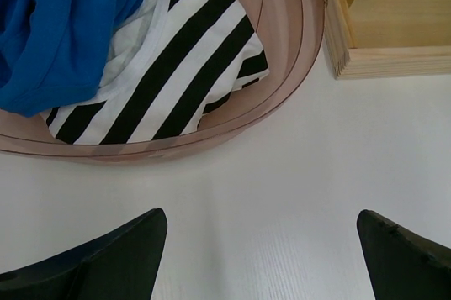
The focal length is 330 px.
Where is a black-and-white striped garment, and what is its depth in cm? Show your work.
Position in the image: (206, 55)
Endpoints: (59, 139), (236, 0)
Size in the image = sqrt((236 - 59)**2 + (139 - 0)**2) = 225 px
Physical size ~ 23.6 cm
Distance from the camera = focal length * physical size / size in the image = 330 * 23.6 / 225 = 34.6 cm
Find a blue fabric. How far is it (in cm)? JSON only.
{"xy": [59, 18], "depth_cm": 27.1}
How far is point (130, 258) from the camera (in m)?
0.111
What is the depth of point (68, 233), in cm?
34.9
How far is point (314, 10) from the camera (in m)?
0.358
